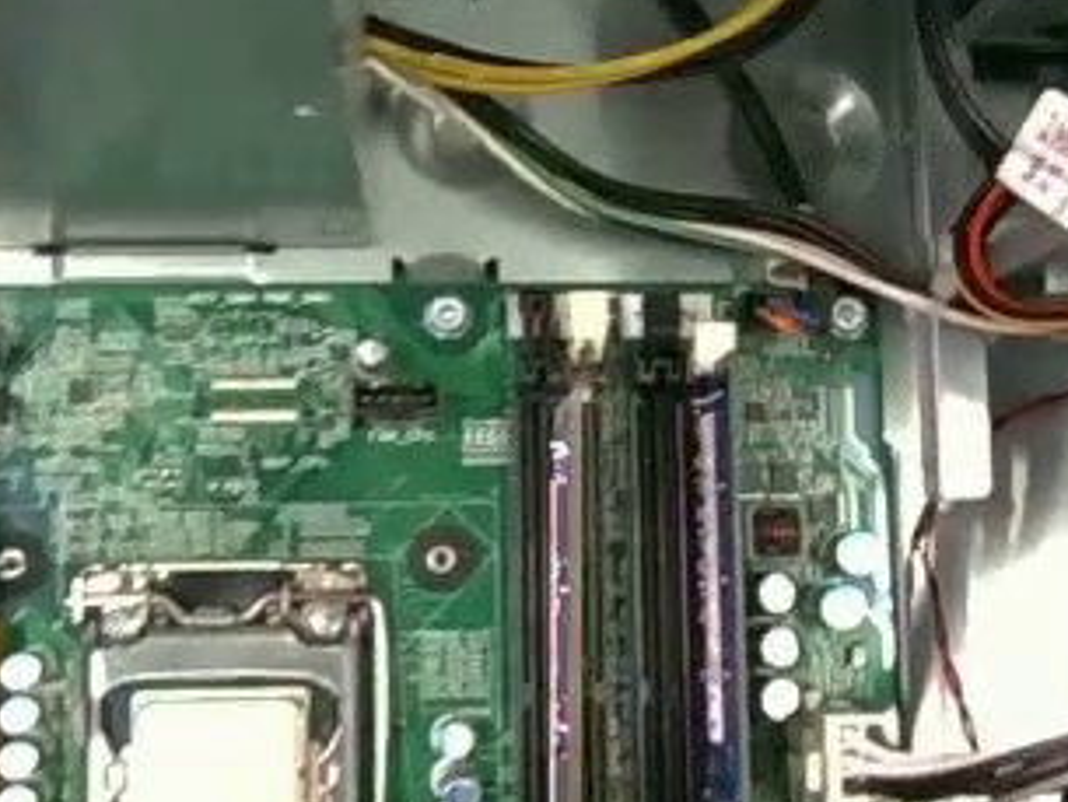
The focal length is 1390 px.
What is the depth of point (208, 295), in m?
0.250
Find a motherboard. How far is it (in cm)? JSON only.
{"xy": [75, 709], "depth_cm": 24.0}
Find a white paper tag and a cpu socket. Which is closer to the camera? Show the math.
White paper tag: at (1062, 159), depth ≈ 18.3 cm
Cpu socket: at (236, 677), depth ≈ 23.8 cm
Depths: 18.3 < 23.8
Closer: white paper tag
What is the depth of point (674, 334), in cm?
23.7
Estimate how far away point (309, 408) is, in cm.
24.9
